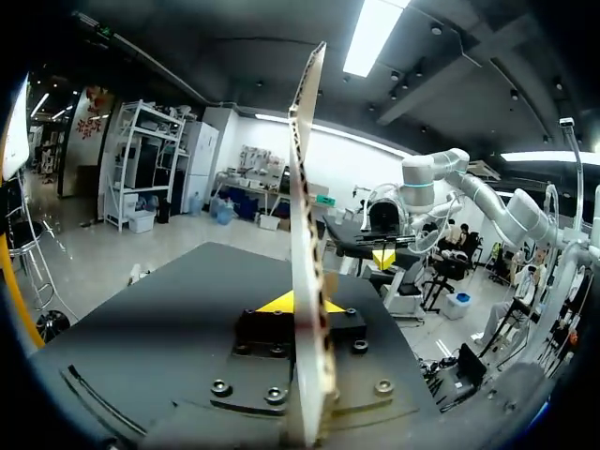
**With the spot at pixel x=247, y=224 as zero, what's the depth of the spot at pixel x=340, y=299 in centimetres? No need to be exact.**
-351

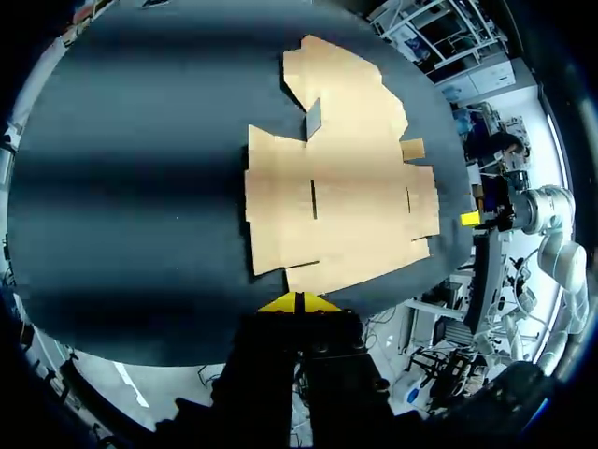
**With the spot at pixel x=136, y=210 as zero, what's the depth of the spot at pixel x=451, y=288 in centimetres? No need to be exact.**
140

